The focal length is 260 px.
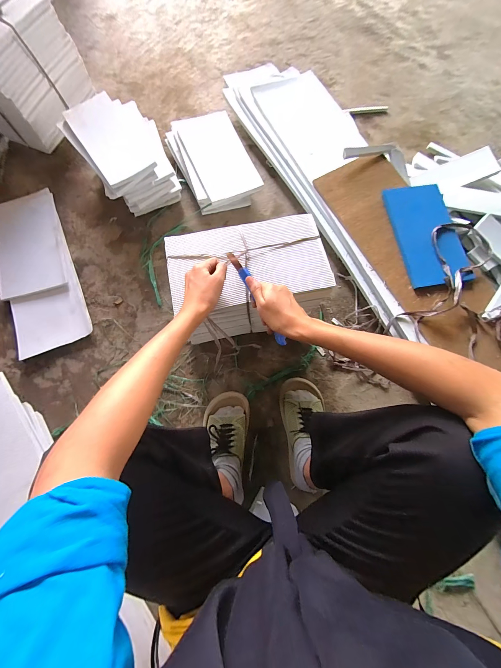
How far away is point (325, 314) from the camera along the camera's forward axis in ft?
2.28

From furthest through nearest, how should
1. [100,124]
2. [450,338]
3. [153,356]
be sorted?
[100,124]
[450,338]
[153,356]

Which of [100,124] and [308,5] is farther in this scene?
[308,5]

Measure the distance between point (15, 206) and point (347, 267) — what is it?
91.4 centimetres

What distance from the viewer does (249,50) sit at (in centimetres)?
95.8

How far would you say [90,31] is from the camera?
0.97 meters

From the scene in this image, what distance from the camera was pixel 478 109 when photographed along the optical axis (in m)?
0.91

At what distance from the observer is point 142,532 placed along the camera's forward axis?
29.1 centimetres

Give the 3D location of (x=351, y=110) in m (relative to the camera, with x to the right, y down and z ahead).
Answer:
(0.347, -0.768, 0.889)

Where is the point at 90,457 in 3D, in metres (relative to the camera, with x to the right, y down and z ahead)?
(-0.122, 0.094, 0.198)

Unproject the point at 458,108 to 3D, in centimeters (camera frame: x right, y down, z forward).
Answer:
(75.8, -82.0, 94.4)

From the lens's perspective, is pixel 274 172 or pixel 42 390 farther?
pixel 274 172

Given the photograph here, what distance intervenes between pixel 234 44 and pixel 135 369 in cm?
132.6

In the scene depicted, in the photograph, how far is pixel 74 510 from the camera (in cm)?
16.5

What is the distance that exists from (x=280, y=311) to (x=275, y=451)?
401mm

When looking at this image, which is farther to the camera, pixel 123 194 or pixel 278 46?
pixel 278 46

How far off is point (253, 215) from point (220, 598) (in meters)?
0.79

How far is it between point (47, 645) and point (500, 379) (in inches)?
14.11

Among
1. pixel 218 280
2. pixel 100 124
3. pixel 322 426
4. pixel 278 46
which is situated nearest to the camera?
pixel 218 280

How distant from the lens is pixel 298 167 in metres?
0.74

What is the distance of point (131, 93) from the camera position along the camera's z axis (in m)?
0.88

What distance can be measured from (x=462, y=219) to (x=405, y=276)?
23.0 centimetres

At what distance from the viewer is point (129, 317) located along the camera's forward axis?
2.235 feet
